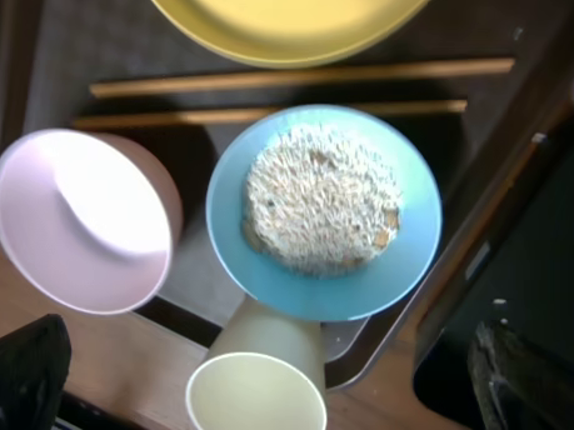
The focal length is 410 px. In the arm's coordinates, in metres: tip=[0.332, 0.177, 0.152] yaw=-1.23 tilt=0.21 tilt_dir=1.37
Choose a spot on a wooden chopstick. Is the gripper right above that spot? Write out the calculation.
Wooden chopstick: pixel (452, 68)
Spot straight below the gripper: (312, 182)
Gap right in the picture: about 0.070 m
Gap up in the picture: about 0.063 m
Picture right, in the arm's axes = (cos(yaw), sin(yaw)) = (cos(-1.23), sin(-1.23)) = (0.334, -0.942)
Picture up, in the arm's axes = (-sin(yaw), cos(yaw)) = (0.942, 0.334)
Move = gap right * picture right + gap up * picture up = 0.070 * (0.334, -0.942) + 0.063 * (0.942, 0.334) = (0.083, -0.045) m
Goal = tip + move = (0.332, 0.177) + (0.083, -0.045) = (0.415, 0.132) m
Length of the move = sqrt(0.083^2 + (-0.045)^2) = 0.094 m
Lined up (within 0.02 m)? 0.094 >= 0.02, so no
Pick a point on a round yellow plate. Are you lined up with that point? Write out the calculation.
Round yellow plate: pixel (271, 23)
Spot straight below the gripper: (312, 182)
Gap right in the picture: about -0.026 m
Gap up in the picture: about 0.087 m
Picture right, in the arm's axes = (cos(yaw), sin(yaw)) = (cos(-1.23), sin(-1.23)) = (0.334, -0.942)
Picture up, in the arm's axes = (-sin(yaw), cos(yaw)) = (0.942, 0.334)
Move = gap right * picture right + gap up * picture up = -0.026 * (0.334, -0.942) + 0.087 * (0.942, 0.334) = (0.073, 0.054) m
Goal = tip + move = (0.332, 0.177) + (0.073, 0.054) = (0.405, 0.231) m
Length of the move = sqrt(0.073^2 + 0.054^2) = 0.091 m
Lined up (within 0.02 m)? 0.091 >= 0.02, so no
